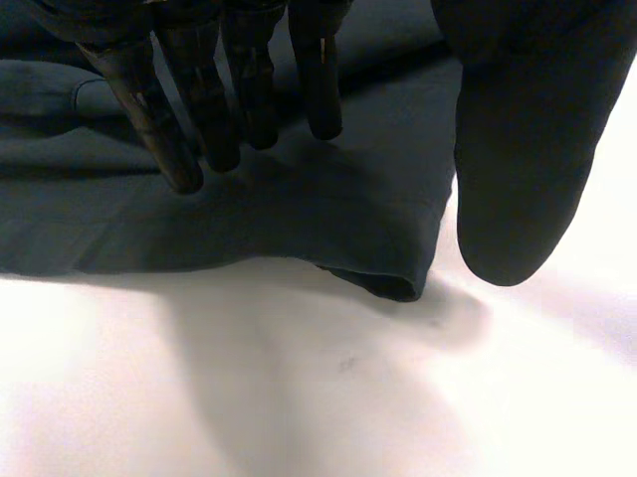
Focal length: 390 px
Input: What's the depth to the spot at pixel 288,361? Tell me briefly.
Output: Maybe 284 mm.
